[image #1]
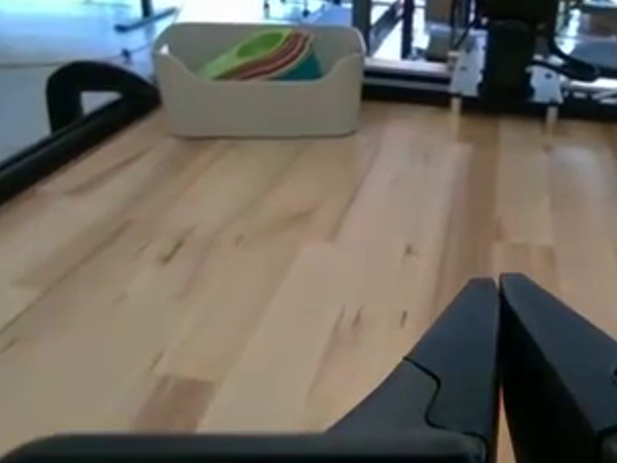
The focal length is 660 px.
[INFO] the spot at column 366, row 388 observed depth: 0.339 m
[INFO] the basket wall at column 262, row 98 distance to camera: 0.634 m
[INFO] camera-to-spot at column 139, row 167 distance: 0.595 m
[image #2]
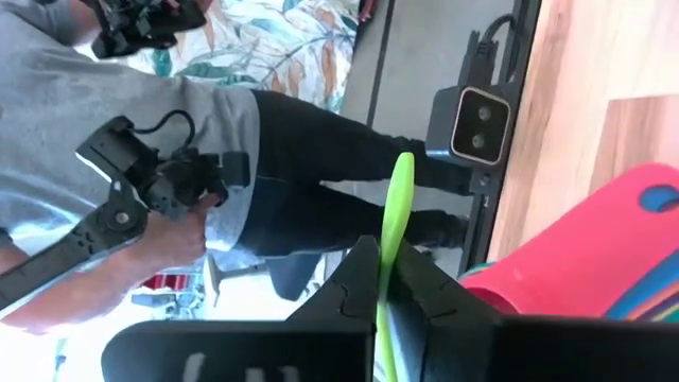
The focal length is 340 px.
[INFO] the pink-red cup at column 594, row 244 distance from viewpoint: 0.124 m
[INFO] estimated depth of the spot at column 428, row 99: 1.550 m
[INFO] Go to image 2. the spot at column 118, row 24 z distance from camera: 0.626 m
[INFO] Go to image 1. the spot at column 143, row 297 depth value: 0.421 m
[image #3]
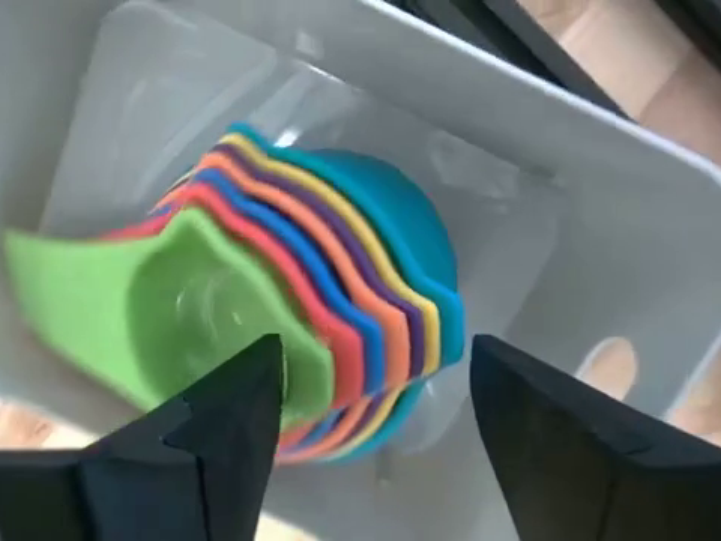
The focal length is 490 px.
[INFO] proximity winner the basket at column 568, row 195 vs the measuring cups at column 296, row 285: The measuring cups
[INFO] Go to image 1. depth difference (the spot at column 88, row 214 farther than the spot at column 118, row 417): 0.186 m
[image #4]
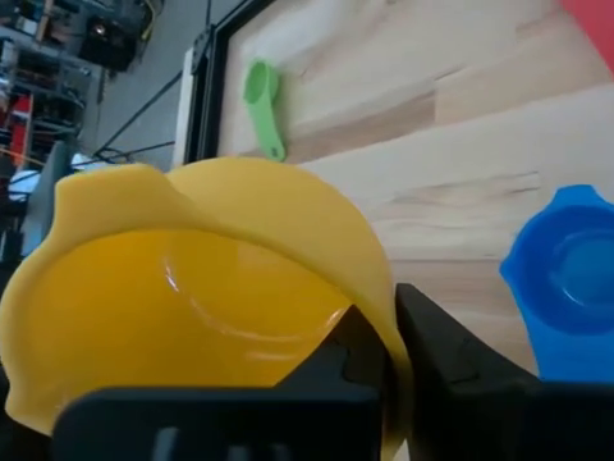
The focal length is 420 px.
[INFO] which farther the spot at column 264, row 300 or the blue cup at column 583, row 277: The blue cup at column 583, row 277
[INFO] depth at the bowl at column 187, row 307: 0.129 m
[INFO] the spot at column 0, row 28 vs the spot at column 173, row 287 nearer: The spot at column 173, row 287
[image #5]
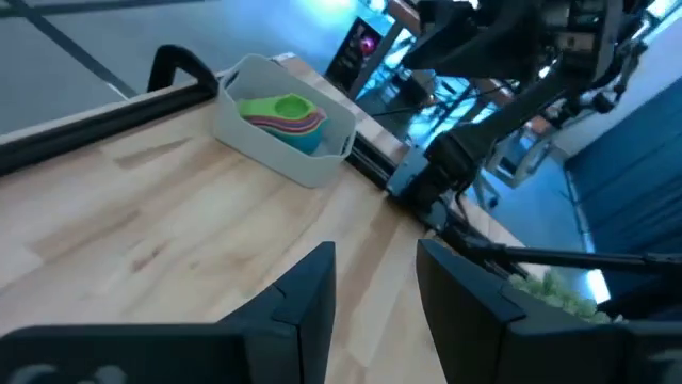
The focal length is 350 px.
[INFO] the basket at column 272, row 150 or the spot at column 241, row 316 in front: The spot at column 241, row 316
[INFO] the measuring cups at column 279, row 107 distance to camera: 0.504 m
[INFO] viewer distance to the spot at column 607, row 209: 3.314 m
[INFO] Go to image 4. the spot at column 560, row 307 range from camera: 0.202 m
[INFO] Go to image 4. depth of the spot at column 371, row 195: 0.351 m
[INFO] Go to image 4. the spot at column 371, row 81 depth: 0.370 m
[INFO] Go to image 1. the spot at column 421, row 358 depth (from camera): 0.075 m
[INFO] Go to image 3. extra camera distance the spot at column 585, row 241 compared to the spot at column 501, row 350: 0.077 m
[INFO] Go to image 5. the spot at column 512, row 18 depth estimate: 0.284 m
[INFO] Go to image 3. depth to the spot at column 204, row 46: 0.168 m
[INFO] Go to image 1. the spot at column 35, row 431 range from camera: 0.329 m
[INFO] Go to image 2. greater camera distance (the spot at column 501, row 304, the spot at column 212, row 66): The spot at column 212, row 66
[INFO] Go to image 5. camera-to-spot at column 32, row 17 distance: 1.668 m
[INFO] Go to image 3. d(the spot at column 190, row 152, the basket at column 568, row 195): 0.138 m
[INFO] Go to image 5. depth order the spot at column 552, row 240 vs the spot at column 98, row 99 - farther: The spot at column 552, row 240
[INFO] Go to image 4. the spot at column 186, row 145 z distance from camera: 0.698 m
